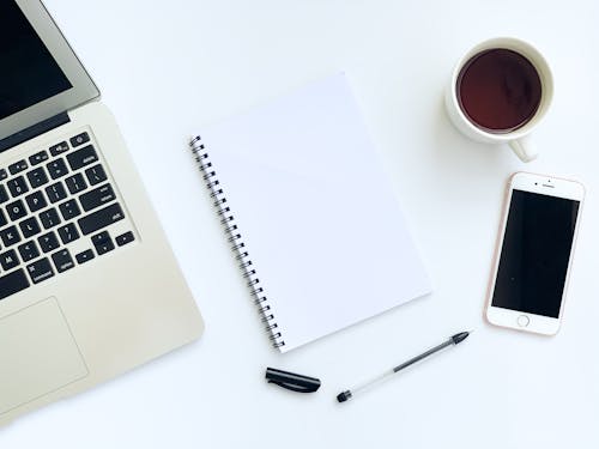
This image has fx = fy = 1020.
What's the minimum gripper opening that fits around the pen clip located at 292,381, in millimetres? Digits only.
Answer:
15
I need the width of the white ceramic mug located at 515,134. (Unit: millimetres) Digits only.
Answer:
89
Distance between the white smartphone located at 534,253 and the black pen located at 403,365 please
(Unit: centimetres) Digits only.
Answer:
15.6
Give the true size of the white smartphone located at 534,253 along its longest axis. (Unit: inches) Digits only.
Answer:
5.5
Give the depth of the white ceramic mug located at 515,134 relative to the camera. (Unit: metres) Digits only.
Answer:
0.861
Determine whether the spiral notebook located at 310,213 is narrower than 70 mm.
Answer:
No
